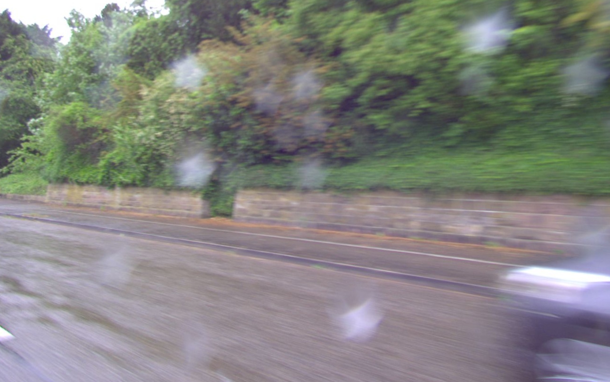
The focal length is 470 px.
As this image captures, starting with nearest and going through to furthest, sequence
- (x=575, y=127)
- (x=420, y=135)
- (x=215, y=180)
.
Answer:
(x=575, y=127), (x=420, y=135), (x=215, y=180)

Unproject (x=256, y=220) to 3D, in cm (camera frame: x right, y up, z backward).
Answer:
(-132, -78, -1283)

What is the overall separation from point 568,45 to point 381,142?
417cm

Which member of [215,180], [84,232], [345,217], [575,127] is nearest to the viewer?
[575,127]

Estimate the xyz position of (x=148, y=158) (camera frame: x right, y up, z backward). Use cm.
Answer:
(-519, 107, -1556)

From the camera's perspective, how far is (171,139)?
14.6 m

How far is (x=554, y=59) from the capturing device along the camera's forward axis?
28.2ft

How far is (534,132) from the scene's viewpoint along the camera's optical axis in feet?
28.5

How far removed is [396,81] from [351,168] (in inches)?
91.5

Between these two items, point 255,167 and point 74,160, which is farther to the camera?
point 74,160

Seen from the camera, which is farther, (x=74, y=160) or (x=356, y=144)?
(x=74, y=160)

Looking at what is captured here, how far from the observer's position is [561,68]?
333 inches

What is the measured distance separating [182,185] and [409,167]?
25.7 ft

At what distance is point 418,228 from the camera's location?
9625 mm

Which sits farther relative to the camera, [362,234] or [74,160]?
[74,160]

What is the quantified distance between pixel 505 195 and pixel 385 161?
2.87 m

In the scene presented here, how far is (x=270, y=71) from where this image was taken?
11184 millimetres

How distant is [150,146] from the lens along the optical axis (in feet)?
50.7

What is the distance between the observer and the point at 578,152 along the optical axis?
8.17 metres

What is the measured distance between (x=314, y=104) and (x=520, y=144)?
4525 millimetres

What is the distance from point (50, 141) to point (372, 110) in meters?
18.4

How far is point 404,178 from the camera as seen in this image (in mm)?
9795

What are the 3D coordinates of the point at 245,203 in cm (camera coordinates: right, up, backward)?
(-167, -34, -1320)
